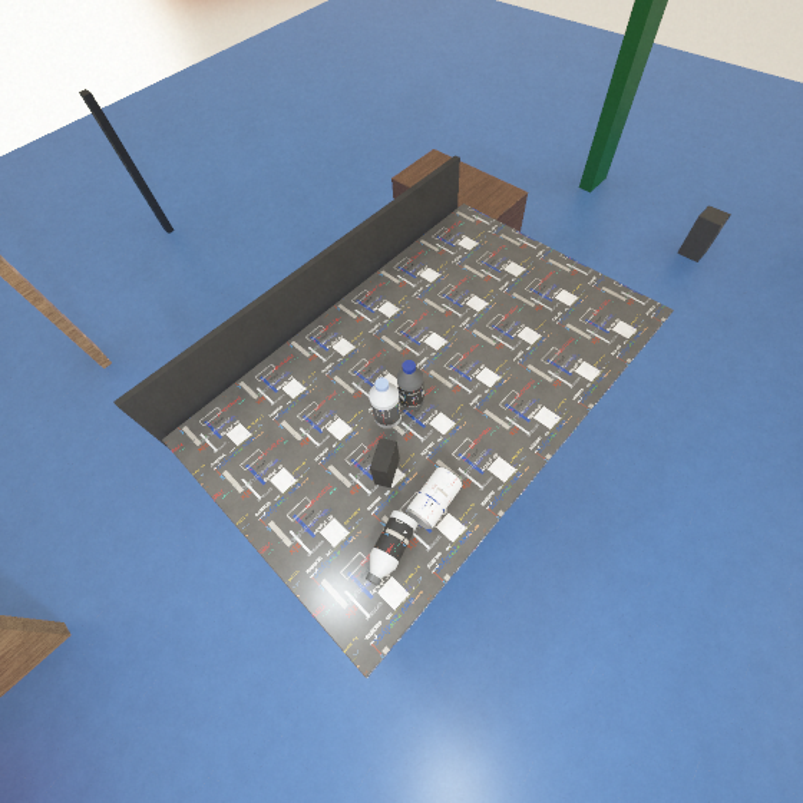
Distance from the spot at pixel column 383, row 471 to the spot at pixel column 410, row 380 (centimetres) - 21.6 cm
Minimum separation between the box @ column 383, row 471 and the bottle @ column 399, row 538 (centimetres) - 6.3 cm
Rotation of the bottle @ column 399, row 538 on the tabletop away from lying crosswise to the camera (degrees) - 62°
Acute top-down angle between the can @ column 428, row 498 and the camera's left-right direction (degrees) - 53°
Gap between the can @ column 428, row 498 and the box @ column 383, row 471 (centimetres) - 6.5 cm
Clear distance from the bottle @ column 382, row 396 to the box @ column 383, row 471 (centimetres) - 7.0 cm
